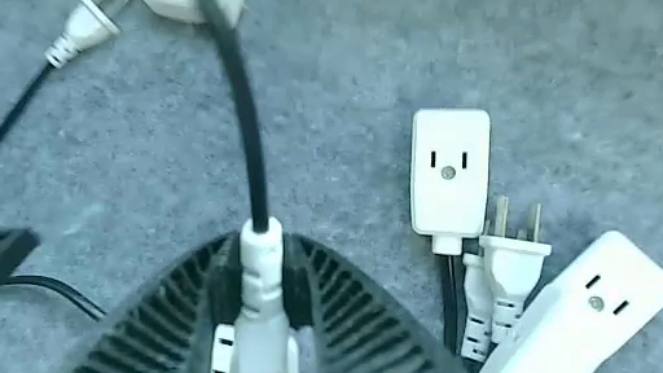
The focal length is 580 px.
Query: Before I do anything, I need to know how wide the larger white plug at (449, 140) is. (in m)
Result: ~0.028 meters
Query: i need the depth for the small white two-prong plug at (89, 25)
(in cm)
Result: ~30.0 centimeters
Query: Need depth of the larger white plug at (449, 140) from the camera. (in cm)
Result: ~22.6 centimeters
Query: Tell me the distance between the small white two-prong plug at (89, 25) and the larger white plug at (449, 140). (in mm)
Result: ~191 millimeters
